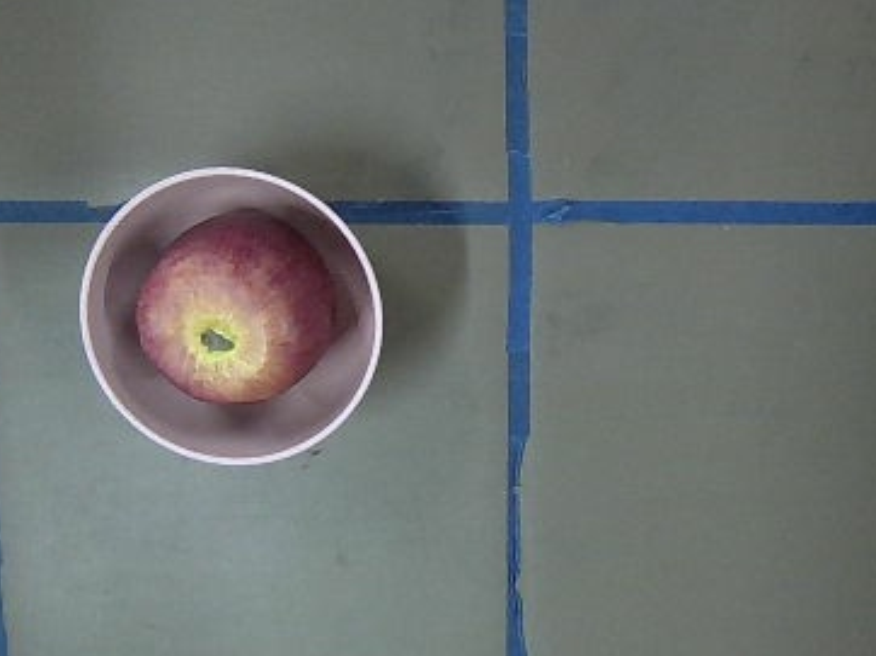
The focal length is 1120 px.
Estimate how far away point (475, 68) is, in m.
0.487
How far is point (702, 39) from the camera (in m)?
0.485
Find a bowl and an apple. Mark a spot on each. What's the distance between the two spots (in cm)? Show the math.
Bowl: pixel (219, 434), depth ≈ 47.5 cm
Apple: pixel (233, 308), depth ≈ 44.3 cm
Difference in the image plane ≈ 5.5 cm
Depth difference = 47.5 − 44.3 = 3.2 cm
Total distance = √(difference in the image plane² + depth difference²) = √(5.5² + 3.2²) = 6.4 cm
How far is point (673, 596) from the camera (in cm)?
52.6
